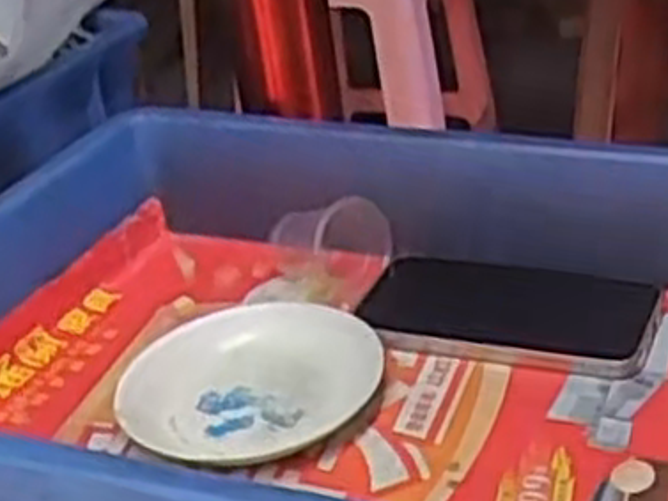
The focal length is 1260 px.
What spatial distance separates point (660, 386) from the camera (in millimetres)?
548

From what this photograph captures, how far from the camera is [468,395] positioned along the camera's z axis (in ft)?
1.858

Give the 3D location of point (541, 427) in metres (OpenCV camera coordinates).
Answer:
(0.089, 0.076, 0.536)

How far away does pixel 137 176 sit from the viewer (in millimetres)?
719

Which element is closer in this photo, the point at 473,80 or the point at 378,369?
the point at 378,369

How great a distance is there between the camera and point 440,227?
2.156 feet

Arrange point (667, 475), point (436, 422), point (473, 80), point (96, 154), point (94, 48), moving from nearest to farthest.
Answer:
point (667, 475), point (436, 422), point (96, 154), point (94, 48), point (473, 80)

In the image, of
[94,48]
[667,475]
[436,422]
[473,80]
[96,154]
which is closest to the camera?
[667,475]

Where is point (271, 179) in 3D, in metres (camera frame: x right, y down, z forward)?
(-0.032, -0.038, 0.691)

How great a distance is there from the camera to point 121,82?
0.843 m

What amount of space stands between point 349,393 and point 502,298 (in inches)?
4.05

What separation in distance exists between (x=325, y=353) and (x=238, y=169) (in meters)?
0.150

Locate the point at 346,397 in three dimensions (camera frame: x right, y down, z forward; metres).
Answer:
(0.006, 0.066, 0.568)

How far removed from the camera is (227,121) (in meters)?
0.681

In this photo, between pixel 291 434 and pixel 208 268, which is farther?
pixel 208 268

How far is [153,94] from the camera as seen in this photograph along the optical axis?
2.554m

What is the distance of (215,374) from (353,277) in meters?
0.100

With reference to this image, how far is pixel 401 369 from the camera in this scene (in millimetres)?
585

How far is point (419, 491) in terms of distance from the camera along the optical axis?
51.6cm

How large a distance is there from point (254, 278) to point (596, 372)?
0.677 feet

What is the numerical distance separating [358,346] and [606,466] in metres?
0.134

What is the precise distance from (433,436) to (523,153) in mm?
149
